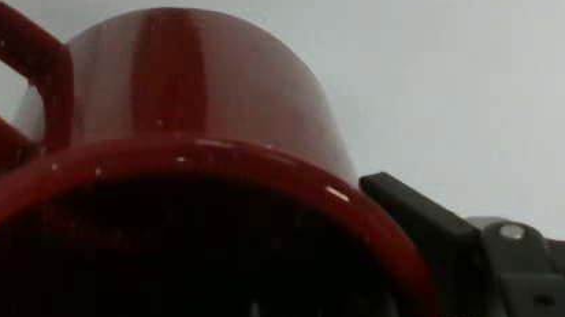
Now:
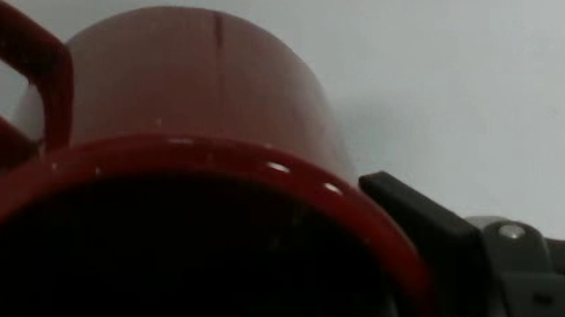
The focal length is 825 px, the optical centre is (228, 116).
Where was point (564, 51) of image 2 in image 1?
[449, 112]
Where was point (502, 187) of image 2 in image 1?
hidden
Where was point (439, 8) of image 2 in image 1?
[380, 62]
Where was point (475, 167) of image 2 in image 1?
[374, 170]
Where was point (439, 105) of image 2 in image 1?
[363, 123]
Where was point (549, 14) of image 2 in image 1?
[445, 86]
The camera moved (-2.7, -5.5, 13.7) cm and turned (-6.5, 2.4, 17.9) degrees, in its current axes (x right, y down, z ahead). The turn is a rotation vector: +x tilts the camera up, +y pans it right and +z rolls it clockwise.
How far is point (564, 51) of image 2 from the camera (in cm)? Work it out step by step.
Same point in image 1: (449, 112)
Lens distortion: small
Without the rotation = (449, 112) rotated by (6.5, -2.4, -17.9) degrees = (389, -43)
Parallax in x = 389 - 564 = -175 px
Pixels from centre = 389 - 228 = 161 px
Depth = (focal length * move right - pixels from centre * move ahead) / parallax = (825 * (-2.7) - 161 * 13.7) / (-175) = (-2227.5 - 2205.7) / (-175) = -4433.2 / (-175) = 25.3 cm
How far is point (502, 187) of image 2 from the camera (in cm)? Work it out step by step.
Same point in image 1: hidden, so can't triangulate
Estimated depth: about 26.6 cm
